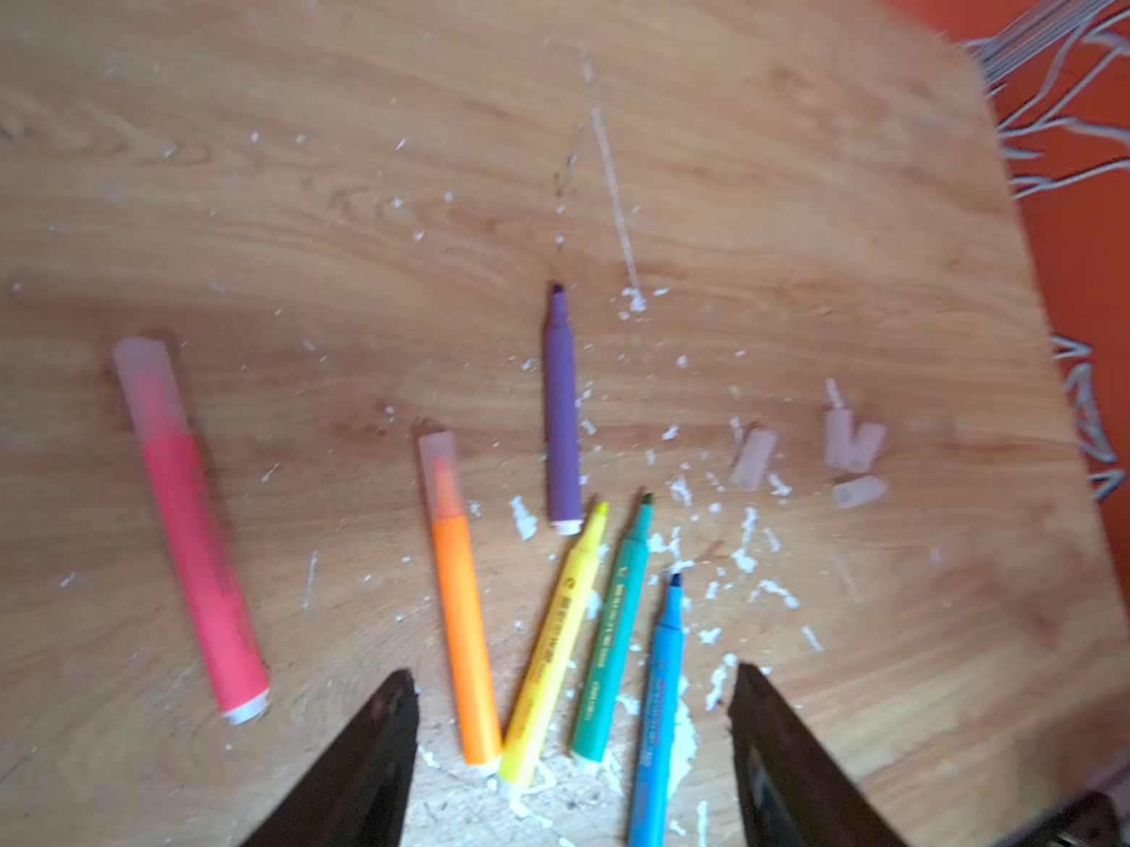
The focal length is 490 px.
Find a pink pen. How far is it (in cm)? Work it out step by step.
Position in the image: (193, 524)
Edge pixels: (134, 337), (251, 719)
Span in pixels = sqrt((251 - 134)^2 + (719 - 337)^2) = 400 px
Real span: about 13.4 cm
Depth = focal length * real span / span in pixels = 490 * 13.4 / 400 = 16.4 cm
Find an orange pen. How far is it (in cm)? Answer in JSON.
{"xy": [458, 599], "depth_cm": 20.7}
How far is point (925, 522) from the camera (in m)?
0.370
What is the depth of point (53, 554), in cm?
16.4
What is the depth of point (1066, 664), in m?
0.413
